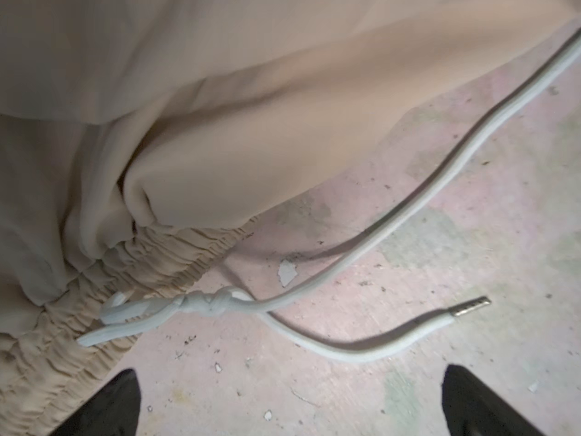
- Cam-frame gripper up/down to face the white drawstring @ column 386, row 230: up
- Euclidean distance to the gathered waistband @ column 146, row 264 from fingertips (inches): 3.4
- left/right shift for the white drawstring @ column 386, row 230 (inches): right 1.8
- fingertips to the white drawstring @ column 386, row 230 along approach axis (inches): 2.5
